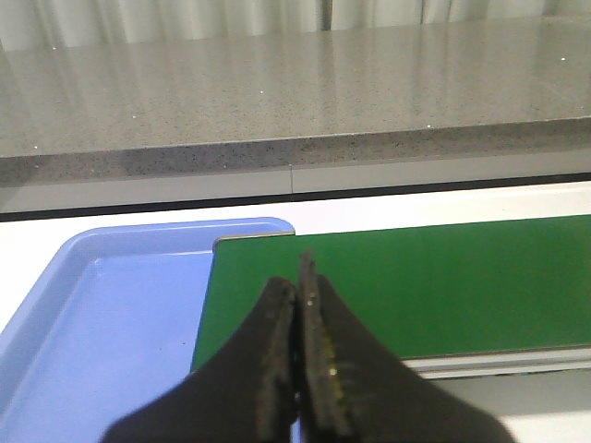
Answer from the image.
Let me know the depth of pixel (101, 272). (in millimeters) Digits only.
508

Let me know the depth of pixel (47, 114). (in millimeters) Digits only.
679

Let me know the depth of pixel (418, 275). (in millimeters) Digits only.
378

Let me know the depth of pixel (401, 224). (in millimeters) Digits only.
561

